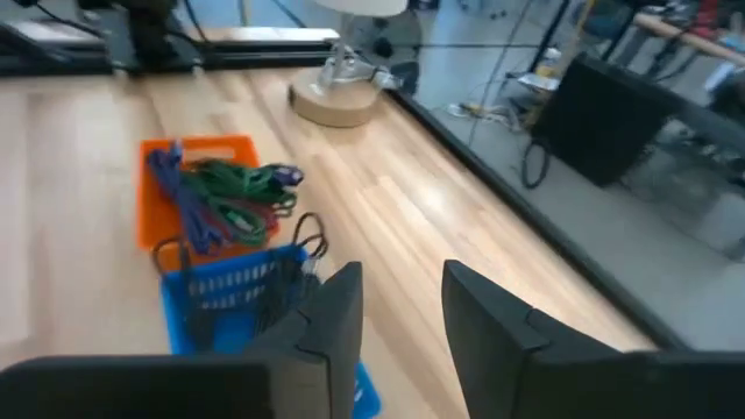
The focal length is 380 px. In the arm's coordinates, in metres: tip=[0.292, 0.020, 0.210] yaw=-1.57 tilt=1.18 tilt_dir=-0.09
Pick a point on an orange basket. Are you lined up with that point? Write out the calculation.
Orange basket: at (231, 147)
Spot straight below the gripper: below the image
Gap right in the image ≈ -0.130 m
Gap up in the image ≈ 0.285 m
Image right, in the arm's axes = (cos(yaw), sin(yaw)) = (cos(-1.57), sin(-1.57)) = (0.001, -1.000)
Image up, in the arm's axes = (-sin(yaw), cos(yaw)) = (1.000, 0.001)
Move = gap right × image right + gap up × image up = -0.130 × (0.001, -1.000) + 0.285 × (1.000, 0.001) = (0.285, 0.130) m
New position = tip + move = (0.292, 0.020) + (0.285, 0.130) = (0.577, 0.150) m
Length of the move = √(0.285² + 0.130²) = 0.313 m
Lined up (within 0.02 m)? 0.313 ≥ 0.02, so no
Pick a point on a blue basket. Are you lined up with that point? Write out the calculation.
Blue basket: at (228, 277)
Spot straight below the gripper: below the image
Gap right in the image ≈ -0.090 m
Gap up in the image ≈ 0.119 m
Image right, in the arm's axes = (cos(yaw), sin(yaw)) = (cos(-1.57), sin(-1.57)) = (0.001, -1.000)
Image up, in the arm's axes = (-sin(yaw), cos(yaw)) = (1.000, 0.001)
Move = gap right × image right + gap up × image up = -0.090 × (0.001, -1.000) + 0.119 × (1.000, 0.001) = (0.119, 0.090) m
New position = tip + move = (0.292, 0.020) + (0.119, 0.090) = (0.411, 0.110) m
Length of the move = √(0.119² + 0.090²) = 0.149 m
Lined up (within 0.02 m)? 0.149 ≥ 0.02, so no
